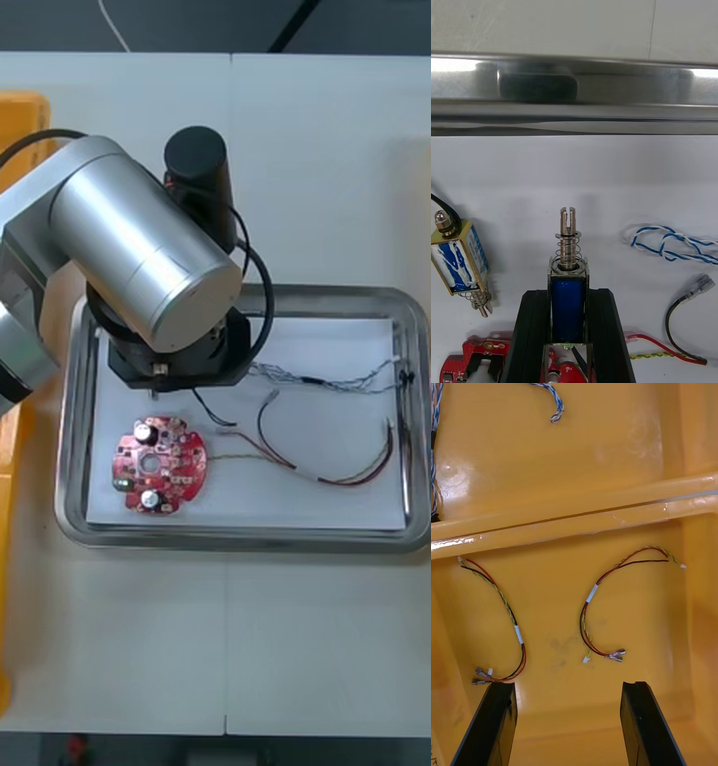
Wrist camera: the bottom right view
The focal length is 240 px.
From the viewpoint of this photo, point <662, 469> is 25.7 cm away.
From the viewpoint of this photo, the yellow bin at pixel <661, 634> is 29.8 cm away.
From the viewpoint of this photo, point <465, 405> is 24.2 cm away.
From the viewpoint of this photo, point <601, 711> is 32.0 cm away.
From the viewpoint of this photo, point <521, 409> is 24.3 cm away.
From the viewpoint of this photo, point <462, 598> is 28.7 cm away.
